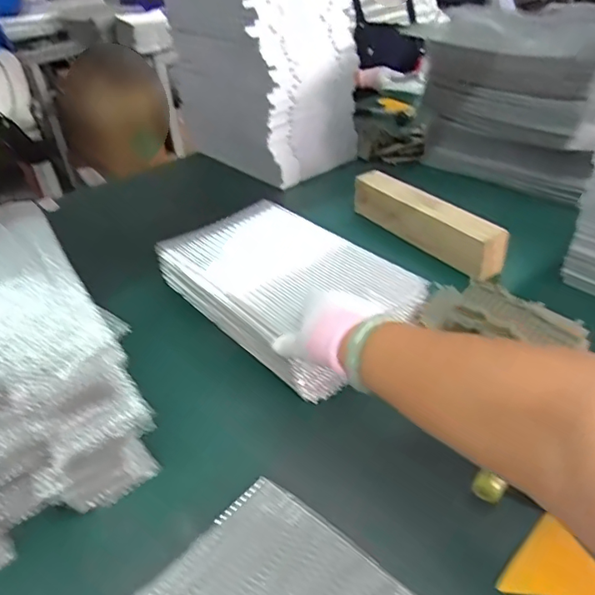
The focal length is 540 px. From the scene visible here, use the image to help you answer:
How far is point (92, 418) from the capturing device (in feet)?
1.47

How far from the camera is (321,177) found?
1079mm

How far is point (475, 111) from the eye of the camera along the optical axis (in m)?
0.98

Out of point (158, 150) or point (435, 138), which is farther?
point (158, 150)

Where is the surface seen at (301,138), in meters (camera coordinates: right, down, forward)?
(0.007, -0.297, 1.015)

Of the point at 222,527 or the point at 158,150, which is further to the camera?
the point at 158,150

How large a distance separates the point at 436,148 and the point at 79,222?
2.329 ft

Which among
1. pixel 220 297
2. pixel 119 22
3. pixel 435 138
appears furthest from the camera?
pixel 119 22

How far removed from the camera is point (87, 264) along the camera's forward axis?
1.07 meters

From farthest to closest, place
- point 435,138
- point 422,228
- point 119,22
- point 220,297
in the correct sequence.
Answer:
point 119,22 > point 435,138 > point 422,228 > point 220,297

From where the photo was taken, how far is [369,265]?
0.70 m

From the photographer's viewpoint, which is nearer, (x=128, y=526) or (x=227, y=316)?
(x=128, y=526)

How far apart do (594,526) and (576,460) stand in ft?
0.12

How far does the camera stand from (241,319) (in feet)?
2.17

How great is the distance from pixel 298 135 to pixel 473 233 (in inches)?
16.56

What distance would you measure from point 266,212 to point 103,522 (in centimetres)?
50.2

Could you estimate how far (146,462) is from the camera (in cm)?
53.5

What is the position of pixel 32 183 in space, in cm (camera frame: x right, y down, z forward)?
(-128.4, -55.2, 263.4)

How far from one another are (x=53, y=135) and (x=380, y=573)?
270.7 cm

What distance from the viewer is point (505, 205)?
39.38 inches

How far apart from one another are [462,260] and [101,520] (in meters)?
0.56

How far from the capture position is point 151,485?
1.740ft

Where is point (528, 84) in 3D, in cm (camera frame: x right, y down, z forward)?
(37.7, -34.7, 88.5)
